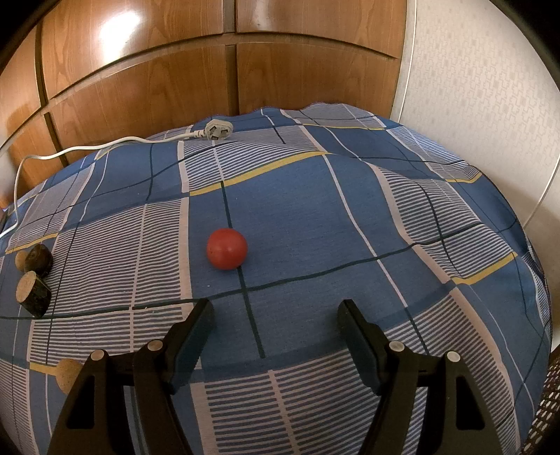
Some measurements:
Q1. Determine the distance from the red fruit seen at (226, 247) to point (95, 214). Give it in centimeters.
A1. My estimate is 17.8 centimeters.

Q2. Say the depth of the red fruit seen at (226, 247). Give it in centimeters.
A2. Looks like 12.6 centimeters.

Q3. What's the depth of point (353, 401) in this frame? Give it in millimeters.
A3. Point (353, 401) sits about 83 millimeters away.

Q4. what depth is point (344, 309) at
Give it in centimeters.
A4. Approximately 10.2 centimeters.

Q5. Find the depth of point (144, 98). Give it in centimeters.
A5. About 26.4 centimeters from the camera.

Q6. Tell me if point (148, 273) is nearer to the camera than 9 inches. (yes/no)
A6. yes

